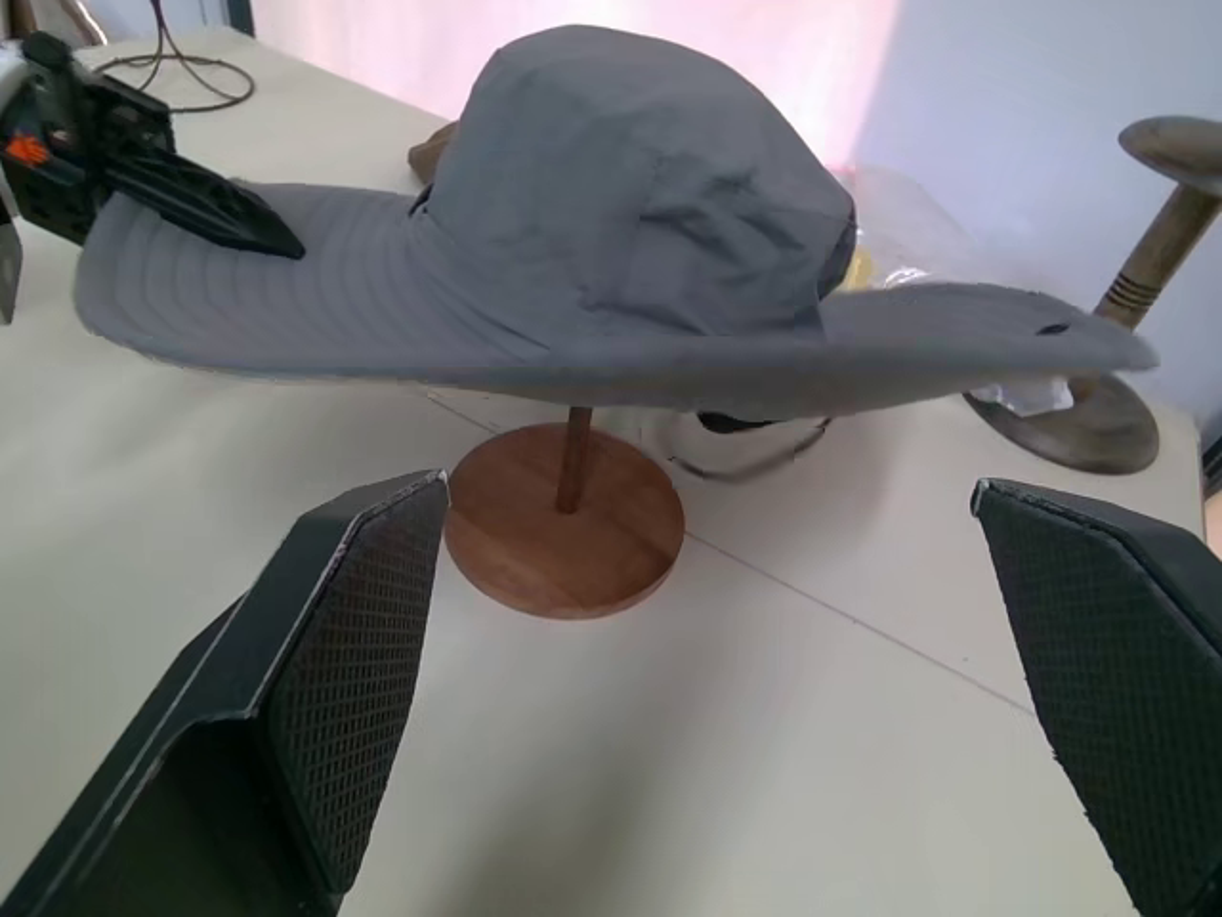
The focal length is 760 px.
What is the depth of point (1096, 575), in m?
0.077
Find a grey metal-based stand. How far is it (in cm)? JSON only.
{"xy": [1125, 287], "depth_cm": 48.4}
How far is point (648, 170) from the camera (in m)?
0.236
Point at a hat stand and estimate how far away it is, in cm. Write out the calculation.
Pixel: (564, 543)
Opposite edges: (452, 558), (672, 485)
Size in the image = √((672 − 452)² + (558 − 485)²) = 232 px
Physical size ≈ 13.1 cm
Distance = focal length × physical size / size in the image = 760 × 13.1 / 232 = 42.9 cm
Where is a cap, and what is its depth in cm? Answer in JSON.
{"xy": [631, 213], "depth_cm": 24.2}
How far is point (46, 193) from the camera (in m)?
0.310
